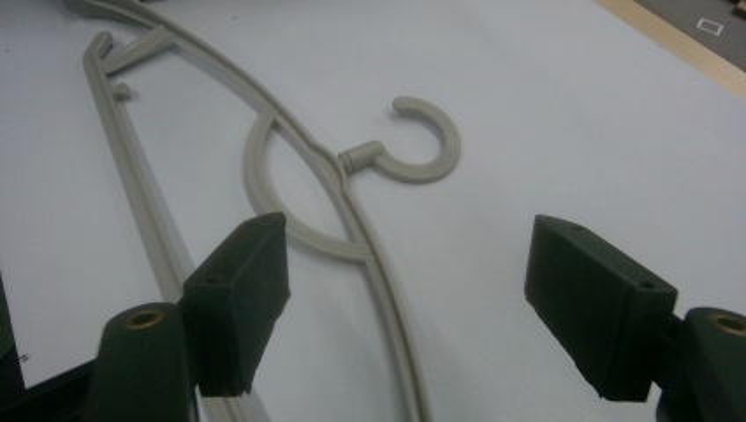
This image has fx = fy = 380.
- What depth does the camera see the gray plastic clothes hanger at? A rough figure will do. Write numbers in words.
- one hundred ninety millimetres
